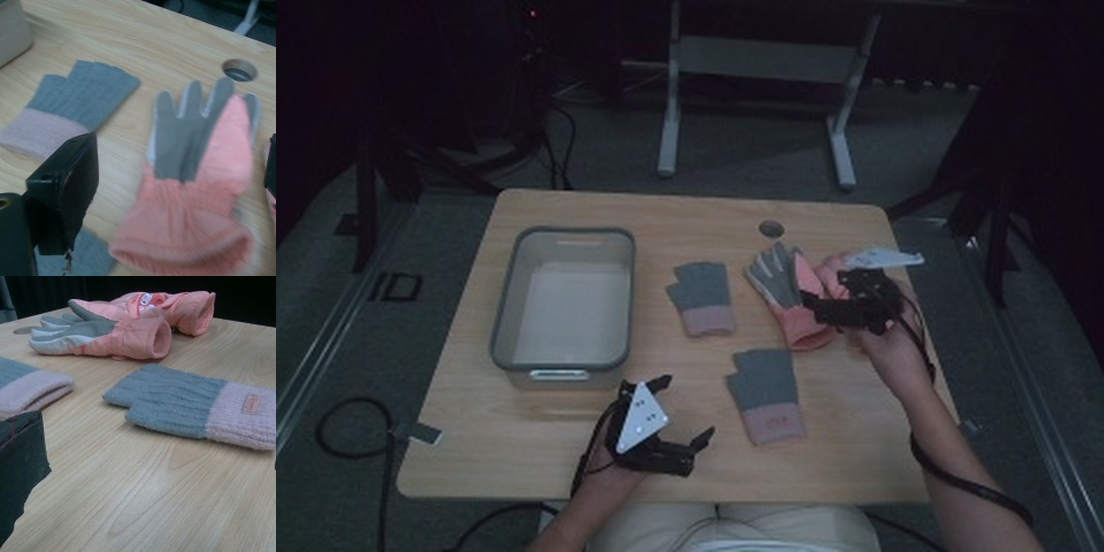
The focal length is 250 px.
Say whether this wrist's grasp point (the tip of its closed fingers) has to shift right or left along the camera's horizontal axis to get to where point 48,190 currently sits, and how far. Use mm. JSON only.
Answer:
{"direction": "left", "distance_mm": 40}

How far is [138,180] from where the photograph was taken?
0.800ft

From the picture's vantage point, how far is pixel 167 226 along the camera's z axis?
0.17 m

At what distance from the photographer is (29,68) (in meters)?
0.34

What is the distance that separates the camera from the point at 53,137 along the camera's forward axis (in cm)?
25.8

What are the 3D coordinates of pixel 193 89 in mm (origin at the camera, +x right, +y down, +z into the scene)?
(64, -56, 282)

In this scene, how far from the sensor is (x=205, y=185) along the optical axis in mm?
193

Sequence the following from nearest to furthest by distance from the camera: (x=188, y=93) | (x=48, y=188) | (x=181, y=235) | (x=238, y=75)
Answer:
(x=48, y=188), (x=181, y=235), (x=188, y=93), (x=238, y=75)

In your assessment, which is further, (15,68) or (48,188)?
(15,68)

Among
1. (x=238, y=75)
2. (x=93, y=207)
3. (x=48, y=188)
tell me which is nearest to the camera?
(x=48, y=188)

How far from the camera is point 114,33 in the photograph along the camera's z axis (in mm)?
392

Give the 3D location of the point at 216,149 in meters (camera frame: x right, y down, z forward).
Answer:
(0.067, 0.009, 0.208)

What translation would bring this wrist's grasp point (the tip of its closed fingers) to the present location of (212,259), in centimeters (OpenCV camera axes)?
(3.1, 7.3, 4.9)

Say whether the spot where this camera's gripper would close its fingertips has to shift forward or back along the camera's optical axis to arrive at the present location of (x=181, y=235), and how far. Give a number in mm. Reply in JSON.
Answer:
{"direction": "forward", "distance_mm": 54}

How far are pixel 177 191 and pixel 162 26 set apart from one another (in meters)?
0.31

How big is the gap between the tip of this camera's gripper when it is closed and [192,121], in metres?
0.14

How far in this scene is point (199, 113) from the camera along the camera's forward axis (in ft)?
0.84

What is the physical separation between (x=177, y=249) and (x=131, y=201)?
3.08 inches

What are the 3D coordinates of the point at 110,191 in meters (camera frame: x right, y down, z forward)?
(-0.025, 0.050, 0.238)

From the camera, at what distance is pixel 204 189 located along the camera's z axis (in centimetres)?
19.1

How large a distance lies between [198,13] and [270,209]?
64.02 inches

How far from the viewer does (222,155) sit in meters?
0.20

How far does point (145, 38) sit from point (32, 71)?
17.0 cm

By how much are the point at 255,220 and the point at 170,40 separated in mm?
283

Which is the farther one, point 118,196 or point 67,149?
point 118,196
